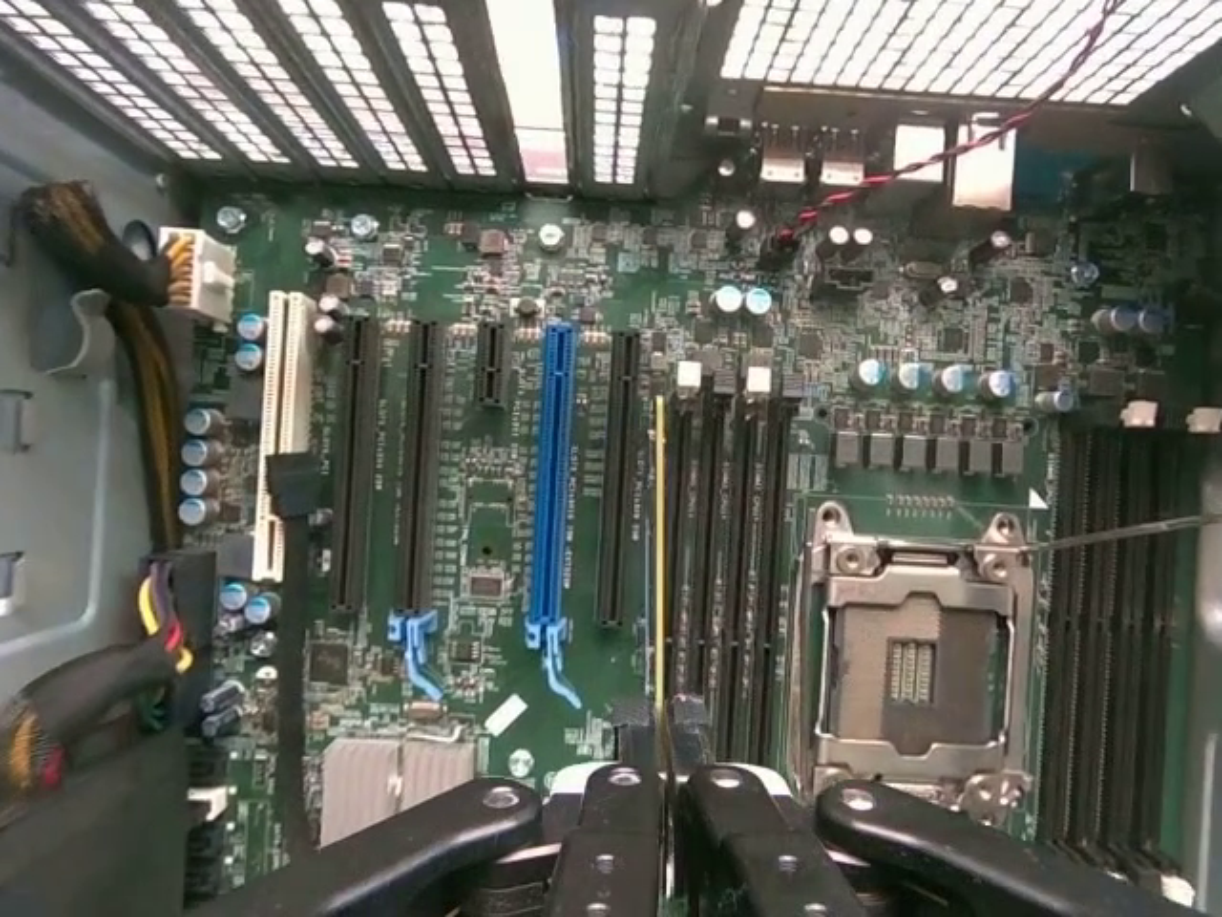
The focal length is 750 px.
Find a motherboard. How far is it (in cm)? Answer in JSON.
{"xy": [749, 463], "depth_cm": 23.5}
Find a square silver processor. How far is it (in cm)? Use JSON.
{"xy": [913, 705], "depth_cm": 23.5}
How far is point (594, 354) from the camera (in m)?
0.237
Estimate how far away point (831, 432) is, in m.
0.238
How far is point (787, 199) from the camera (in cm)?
23.5
